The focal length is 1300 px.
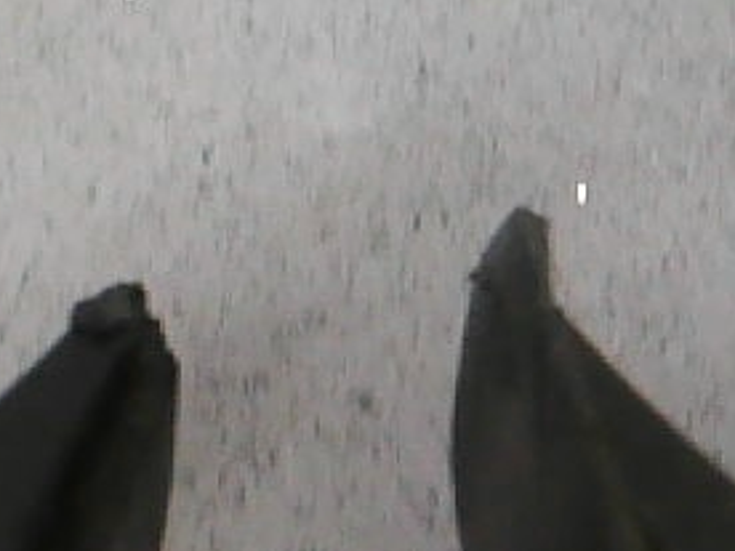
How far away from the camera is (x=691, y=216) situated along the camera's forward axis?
37.5cm

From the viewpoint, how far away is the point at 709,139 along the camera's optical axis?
0.382 m

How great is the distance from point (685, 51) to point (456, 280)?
102mm

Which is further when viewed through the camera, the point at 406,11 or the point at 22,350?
the point at 406,11

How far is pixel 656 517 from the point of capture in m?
0.084

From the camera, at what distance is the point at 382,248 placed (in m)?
0.364

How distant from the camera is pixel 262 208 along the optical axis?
0.364 metres

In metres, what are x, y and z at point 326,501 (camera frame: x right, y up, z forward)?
(-0.011, -0.057, 0.345)

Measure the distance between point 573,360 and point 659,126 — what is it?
29.0cm

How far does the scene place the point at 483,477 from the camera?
0.120 metres

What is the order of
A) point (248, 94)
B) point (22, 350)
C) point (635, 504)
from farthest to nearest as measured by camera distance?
point (248, 94), point (22, 350), point (635, 504)

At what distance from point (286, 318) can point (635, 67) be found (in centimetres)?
12.8

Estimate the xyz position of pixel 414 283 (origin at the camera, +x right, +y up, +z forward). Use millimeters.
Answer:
(13, -2, 362)

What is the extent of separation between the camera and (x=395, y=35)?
0.382 meters

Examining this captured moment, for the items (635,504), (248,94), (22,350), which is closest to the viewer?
(635,504)

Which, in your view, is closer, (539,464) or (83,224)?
(539,464)

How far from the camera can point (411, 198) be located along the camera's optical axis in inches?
14.52

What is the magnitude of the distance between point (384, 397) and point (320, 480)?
2.7 centimetres

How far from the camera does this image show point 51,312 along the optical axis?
1.153ft

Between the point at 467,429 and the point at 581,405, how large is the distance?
0.031 m

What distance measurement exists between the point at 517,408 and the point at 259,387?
24.3 cm

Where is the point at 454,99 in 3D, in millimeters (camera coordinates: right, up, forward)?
(25, 51, 378)

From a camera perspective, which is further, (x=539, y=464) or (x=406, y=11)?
(x=406, y=11)
